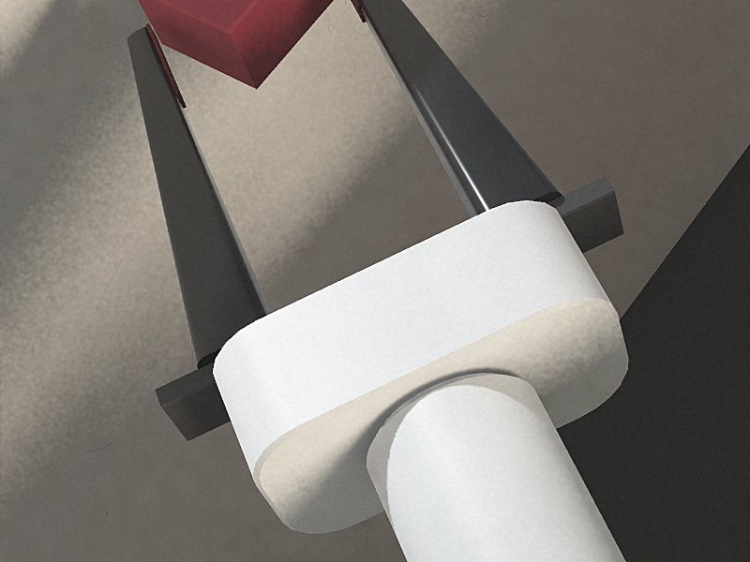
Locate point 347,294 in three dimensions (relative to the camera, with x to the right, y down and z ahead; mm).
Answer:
(-6, 3, 379)

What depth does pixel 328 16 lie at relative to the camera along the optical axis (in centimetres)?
68.0

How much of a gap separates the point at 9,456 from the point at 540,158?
505 mm

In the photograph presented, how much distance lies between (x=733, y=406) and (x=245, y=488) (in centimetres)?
74.4

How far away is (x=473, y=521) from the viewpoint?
0.347m

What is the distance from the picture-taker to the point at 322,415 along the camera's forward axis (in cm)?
36.4

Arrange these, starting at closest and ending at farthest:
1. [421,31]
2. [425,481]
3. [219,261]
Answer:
[425,481], [219,261], [421,31]

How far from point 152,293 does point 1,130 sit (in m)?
0.165

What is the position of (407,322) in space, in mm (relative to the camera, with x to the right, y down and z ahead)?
(7, 9, 371)

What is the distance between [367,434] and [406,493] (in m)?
0.020

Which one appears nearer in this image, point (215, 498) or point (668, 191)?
point (215, 498)

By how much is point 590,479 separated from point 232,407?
1.144m

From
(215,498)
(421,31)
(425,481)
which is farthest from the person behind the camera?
(215,498)

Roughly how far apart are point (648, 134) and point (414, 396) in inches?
37.02

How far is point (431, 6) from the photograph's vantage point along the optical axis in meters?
0.769

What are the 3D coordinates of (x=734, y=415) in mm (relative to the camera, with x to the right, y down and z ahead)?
(331, 124, 1522)

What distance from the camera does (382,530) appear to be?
121.3 cm

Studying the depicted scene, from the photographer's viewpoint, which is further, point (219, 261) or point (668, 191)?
point (668, 191)

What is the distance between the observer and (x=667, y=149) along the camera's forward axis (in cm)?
136.5

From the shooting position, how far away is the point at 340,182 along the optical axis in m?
0.787

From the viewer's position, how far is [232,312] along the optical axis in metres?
0.402

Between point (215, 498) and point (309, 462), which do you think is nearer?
point (309, 462)

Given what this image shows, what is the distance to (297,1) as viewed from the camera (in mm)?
469
